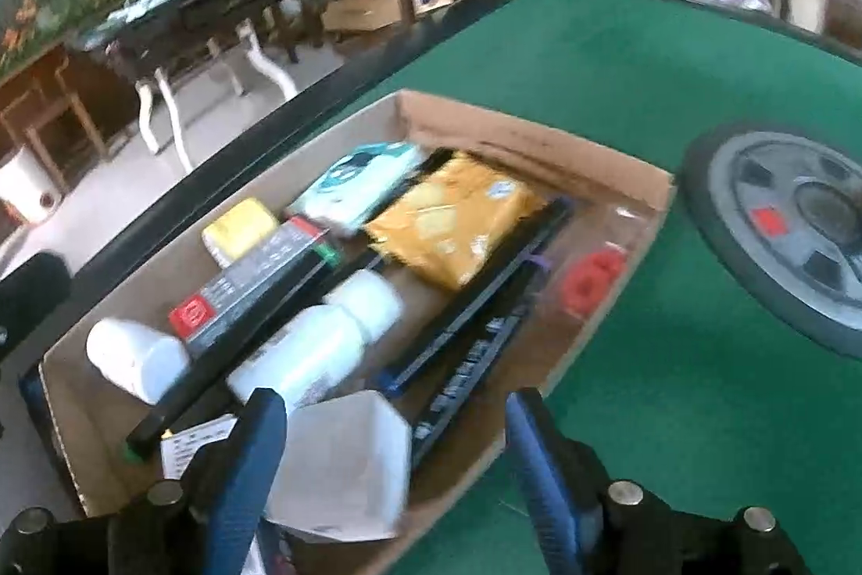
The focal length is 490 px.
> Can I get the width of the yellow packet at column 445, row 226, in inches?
2.1
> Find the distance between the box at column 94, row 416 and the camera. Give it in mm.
219
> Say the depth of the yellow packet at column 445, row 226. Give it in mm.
238
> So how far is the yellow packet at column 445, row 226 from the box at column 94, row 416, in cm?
21.5
